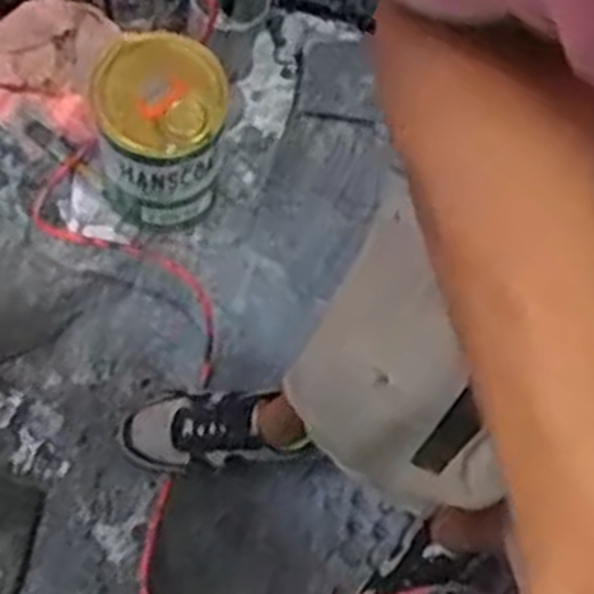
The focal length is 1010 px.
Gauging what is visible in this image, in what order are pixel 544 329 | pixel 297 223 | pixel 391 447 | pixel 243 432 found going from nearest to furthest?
1. pixel 544 329
2. pixel 391 447
3. pixel 243 432
4. pixel 297 223

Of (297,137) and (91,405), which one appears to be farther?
(297,137)

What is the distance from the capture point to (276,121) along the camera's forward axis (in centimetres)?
148.9

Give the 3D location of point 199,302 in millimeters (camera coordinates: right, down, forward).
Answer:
(-132, 9, 1375)

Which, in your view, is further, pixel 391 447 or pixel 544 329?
pixel 391 447

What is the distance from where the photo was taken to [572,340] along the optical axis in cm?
35.2

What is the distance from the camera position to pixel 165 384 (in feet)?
4.363

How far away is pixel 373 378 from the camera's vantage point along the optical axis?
0.765 metres

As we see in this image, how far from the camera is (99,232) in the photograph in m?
1.405

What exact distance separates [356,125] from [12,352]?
57.4 cm

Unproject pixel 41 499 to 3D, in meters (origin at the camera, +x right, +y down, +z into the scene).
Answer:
(-0.328, 0.258, 1.264)

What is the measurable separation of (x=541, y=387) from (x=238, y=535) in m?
0.961

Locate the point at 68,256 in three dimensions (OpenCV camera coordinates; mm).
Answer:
(-308, -52, 1377)

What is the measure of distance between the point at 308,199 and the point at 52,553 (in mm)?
594

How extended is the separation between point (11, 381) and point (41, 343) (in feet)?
0.214

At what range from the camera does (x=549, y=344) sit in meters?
0.352

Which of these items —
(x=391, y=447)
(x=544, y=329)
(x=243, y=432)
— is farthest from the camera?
(x=243, y=432)

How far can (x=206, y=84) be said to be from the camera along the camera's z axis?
49.00 inches

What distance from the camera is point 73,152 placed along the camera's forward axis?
146.0 centimetres

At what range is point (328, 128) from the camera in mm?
1481

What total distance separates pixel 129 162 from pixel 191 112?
0.097 m

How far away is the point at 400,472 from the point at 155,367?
601 millimetres

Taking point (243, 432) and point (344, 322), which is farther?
point (243, 432)
